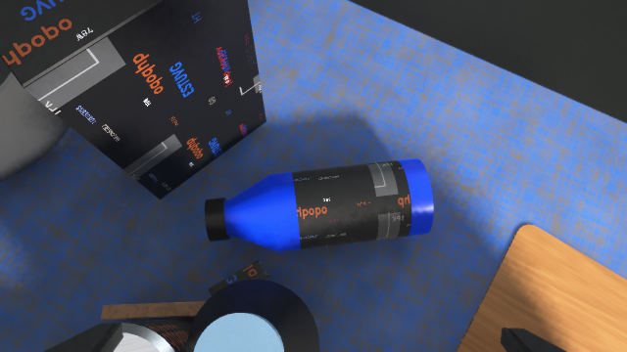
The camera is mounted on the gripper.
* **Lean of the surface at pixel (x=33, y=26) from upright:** 90 degrees
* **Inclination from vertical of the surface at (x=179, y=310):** 89 degrees
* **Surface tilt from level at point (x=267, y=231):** 47 degrees
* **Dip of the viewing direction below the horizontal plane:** 73 degrees
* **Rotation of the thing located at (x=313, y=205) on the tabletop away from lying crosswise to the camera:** 7 degrees
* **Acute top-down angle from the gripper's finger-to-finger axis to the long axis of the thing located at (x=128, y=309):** 3 degrees
